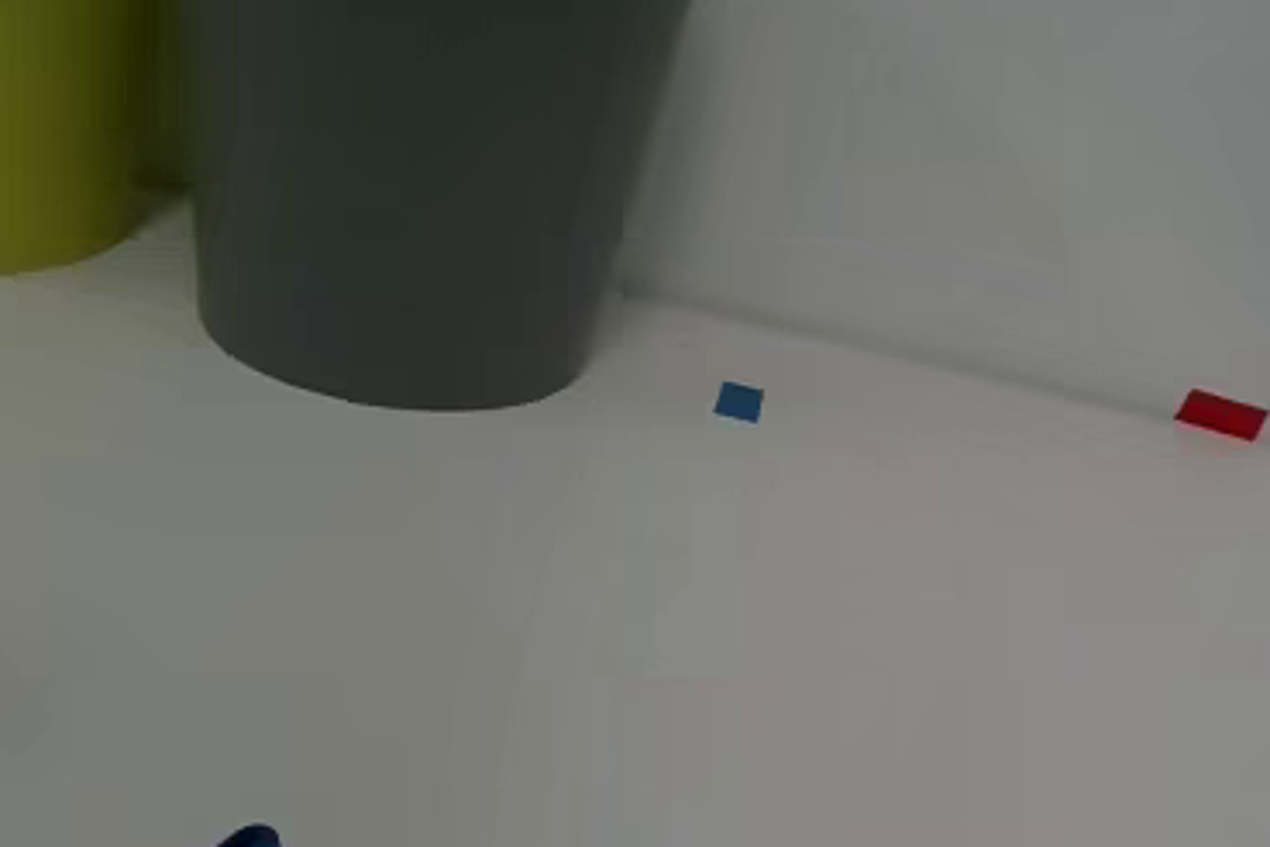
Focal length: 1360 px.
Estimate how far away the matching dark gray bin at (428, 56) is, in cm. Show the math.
True span ≈ 16.1 cm
Edges: (189, 12), (645, 132)
Span in pixels = √((645 - 189)² + (132 - 12)²) = 472 px
Distance from the camera = focal length · true span / span in pixels = 1360 · 16.1 / 472 = 46.4 cm
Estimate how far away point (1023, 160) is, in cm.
65.0
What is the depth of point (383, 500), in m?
0.440
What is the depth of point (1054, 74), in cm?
63.0
